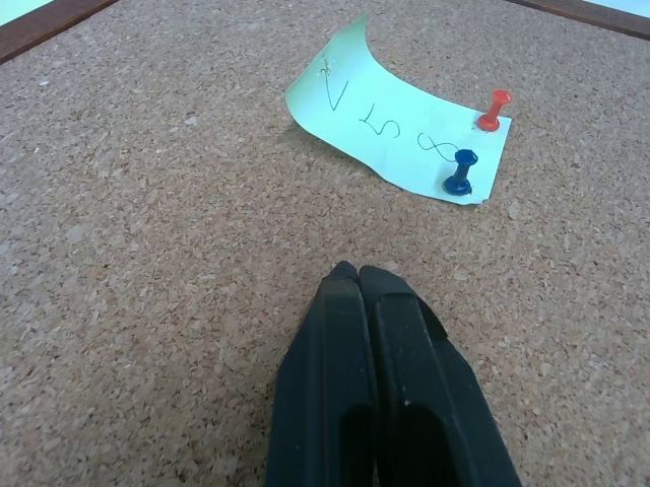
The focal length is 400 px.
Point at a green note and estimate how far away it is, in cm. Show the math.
Position in the image: (404, 132)
Edge pixels: (315, 57), (492, 185)
Apparent size = √((492 - 315)² + (185 - 57)²) = 218 px
Real size ≈ 7.5 cm
Depth = focal length · real size / apparent size = 400 · 7.5 / 218 = 13.8 cm
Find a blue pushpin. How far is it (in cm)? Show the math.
Position in the image: (457, 185)
Edge pixels: (455, 195), (464, 149)
Apparent size = √((464 - 455)² + (195 - 149)²) = 47 px
Real size ≈ 1.5 cm
Depth = focal length · real size / apparent size = 400 · 1.5 / 47 = 12.8 cm
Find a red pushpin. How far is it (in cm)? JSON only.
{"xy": [489, 122], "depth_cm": 14.6}
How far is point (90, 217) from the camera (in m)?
0.11
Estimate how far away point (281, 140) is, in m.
0.14
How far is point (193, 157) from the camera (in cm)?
13.0
